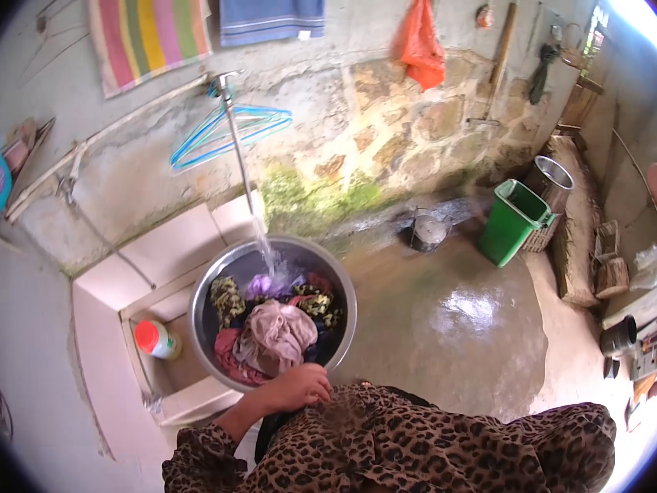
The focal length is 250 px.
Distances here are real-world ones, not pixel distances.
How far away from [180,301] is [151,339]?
0.306 metres

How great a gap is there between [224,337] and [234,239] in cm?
51.2

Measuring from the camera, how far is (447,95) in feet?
3.895

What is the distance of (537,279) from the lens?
1.632m

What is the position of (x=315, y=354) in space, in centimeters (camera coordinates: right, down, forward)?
(-5.1, 39.9, 87.6)

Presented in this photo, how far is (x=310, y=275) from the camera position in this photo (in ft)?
3.491

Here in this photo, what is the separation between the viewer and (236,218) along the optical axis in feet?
3.560

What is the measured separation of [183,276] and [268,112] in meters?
0.889

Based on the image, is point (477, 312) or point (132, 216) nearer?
point (132, 216)

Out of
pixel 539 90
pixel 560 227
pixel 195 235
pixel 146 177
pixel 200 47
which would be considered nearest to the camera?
pixel 200 47

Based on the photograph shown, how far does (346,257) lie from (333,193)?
0.469m

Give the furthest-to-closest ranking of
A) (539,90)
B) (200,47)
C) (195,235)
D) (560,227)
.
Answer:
1. (560,227)
2. (539,90)
3. (195,235)
4. (200,47)

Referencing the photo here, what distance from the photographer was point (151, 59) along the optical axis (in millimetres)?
411

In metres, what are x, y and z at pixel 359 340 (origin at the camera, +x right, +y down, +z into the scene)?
(0.184, 0.569, 1.442)

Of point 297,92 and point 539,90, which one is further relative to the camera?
point 539,90

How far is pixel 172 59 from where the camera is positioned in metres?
0.434

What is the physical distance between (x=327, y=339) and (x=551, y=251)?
7.526 feet

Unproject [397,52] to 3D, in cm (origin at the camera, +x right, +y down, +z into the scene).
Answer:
(30.3, -86.2, 85.2)

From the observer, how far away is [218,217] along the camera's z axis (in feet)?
3.431

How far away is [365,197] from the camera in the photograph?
5.251 feet

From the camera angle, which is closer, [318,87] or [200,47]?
[200,47]

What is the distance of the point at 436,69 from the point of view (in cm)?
81.4

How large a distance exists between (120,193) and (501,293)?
2.323 metres
